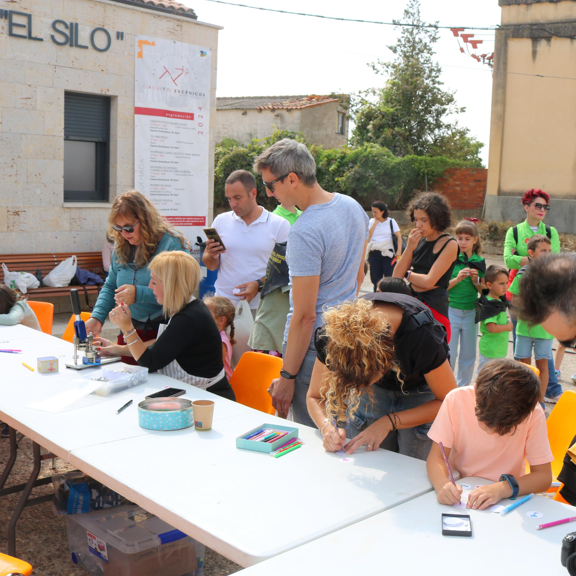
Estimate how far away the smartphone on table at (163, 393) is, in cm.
302.7
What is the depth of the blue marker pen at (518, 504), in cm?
200.6
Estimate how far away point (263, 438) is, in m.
2.500
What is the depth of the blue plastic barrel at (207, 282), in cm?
631.6
